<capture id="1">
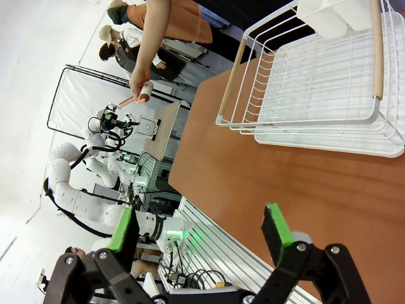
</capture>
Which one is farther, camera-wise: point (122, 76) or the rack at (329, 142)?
I'd go with point (122, 76).
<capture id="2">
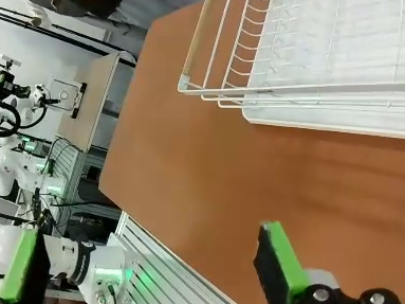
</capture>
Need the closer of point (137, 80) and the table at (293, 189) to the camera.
The table at (293, 189) is nearer the lens.
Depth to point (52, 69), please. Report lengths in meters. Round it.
Depth: 3.35 m.
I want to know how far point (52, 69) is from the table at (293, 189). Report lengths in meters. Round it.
Just about 3.32 m.
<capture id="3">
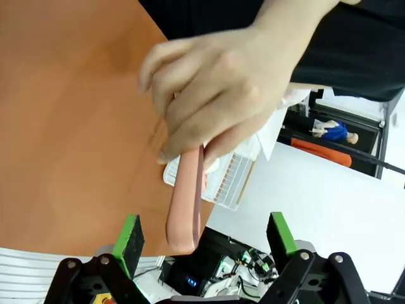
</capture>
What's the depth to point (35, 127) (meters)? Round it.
Approximately 0.33 m.
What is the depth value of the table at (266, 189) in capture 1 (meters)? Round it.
Roughly 0.55 m from the viewpoint.
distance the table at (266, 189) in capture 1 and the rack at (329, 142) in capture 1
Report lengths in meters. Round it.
About 0.20 m.
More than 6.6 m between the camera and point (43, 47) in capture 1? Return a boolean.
false
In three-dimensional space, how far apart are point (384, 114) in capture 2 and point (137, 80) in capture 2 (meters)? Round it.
I'd say 0.90 m.
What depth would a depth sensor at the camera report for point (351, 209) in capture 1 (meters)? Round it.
0.33 m from the camera.
